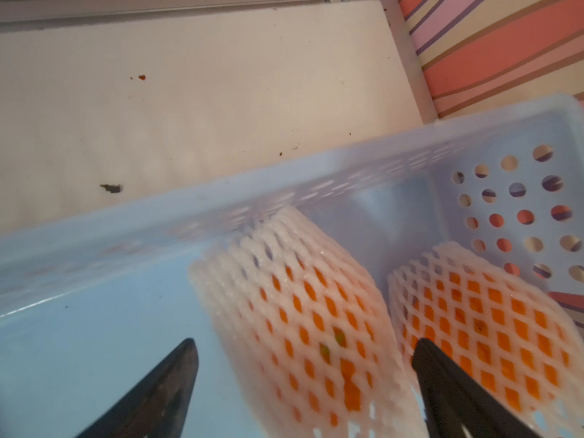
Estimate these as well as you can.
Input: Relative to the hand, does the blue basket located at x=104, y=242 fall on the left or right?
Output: left
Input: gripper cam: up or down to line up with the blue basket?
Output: up
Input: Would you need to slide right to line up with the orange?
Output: yes
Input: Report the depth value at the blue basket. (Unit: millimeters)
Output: 51
